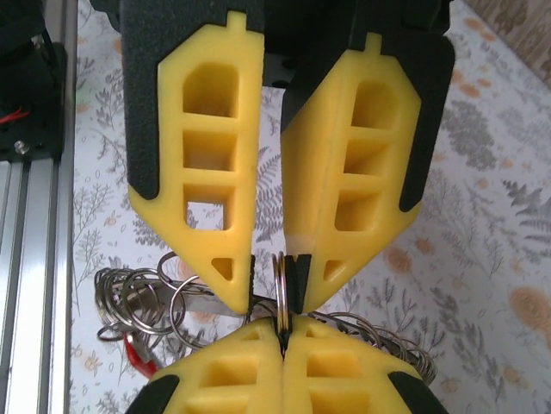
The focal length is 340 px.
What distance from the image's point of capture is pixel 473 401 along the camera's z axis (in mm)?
289

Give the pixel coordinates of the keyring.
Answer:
(280, 285)

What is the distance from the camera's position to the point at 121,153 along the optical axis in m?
0.384

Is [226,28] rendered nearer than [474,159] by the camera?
Yes

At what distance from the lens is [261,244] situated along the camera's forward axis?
0.344 meters

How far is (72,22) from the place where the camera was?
1.637 ft

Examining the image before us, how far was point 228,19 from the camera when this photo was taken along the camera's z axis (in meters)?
0.064

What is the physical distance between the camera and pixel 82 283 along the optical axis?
30.6 centimetres

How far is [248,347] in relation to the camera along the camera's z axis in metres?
0.072

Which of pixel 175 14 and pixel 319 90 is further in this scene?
pixel 319 90

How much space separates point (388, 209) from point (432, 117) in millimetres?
23

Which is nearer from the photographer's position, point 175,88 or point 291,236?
point 175,88

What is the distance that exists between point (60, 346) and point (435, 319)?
0.337 metres

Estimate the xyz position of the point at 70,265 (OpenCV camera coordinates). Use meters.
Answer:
(-0.196, 0.055, 0.313)

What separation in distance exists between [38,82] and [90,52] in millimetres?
119

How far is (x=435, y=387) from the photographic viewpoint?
0.956ft

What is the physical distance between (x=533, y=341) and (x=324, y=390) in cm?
37.0

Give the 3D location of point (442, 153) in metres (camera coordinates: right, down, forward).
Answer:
(0.217, -0.070, 0.439)
